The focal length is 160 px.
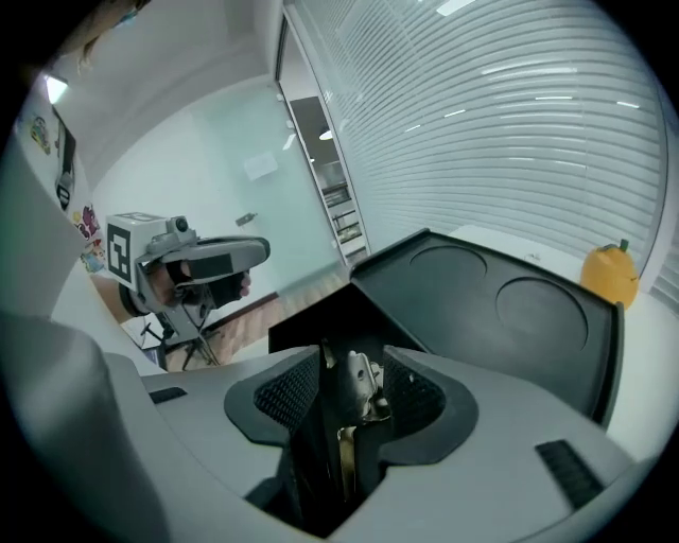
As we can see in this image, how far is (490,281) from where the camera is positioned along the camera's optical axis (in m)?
0.11

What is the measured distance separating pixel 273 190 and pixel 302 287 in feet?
3.59

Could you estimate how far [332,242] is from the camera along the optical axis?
5.976 feet

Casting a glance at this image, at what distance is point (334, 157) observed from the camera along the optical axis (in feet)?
5.66

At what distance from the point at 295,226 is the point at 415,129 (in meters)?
1.44

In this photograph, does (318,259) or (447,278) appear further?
(318,259)

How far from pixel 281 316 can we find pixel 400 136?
5.391ft

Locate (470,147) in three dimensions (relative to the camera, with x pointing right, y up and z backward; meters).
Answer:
(0.291, 0.285, -0.261)

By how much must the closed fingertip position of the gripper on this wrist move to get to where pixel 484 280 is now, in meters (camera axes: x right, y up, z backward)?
(0.124, 0.045, -0.004)

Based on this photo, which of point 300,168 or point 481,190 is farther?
point 300,168

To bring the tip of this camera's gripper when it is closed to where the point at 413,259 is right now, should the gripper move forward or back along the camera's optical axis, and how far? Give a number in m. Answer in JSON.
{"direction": "forward", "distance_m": 0.054}

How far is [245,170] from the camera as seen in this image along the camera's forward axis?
1270 millimetres

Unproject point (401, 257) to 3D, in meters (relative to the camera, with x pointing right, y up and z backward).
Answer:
(0.062, 0.015, -0.169)

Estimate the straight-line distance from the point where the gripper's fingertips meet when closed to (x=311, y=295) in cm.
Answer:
163.7

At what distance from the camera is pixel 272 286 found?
1687 millimetres

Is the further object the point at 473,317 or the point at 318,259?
the point at 318,259

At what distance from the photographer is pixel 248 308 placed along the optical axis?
1.68m

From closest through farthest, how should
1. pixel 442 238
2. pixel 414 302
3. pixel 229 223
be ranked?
pixel 414 302 < pixel 442 238 < pixel 229 223

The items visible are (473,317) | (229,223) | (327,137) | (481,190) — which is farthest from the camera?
(327,137)

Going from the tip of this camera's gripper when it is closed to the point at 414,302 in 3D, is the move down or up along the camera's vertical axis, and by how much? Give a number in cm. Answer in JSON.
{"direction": "up", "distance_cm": 2.8}

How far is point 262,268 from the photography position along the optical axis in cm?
159.2

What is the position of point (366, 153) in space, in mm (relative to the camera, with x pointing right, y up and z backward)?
(95, 513, -610)

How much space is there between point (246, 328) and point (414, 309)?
186.5 cm

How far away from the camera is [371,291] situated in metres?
0.15

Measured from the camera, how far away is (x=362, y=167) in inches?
27.23

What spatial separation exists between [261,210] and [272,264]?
562mm

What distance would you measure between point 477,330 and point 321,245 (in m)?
1.76
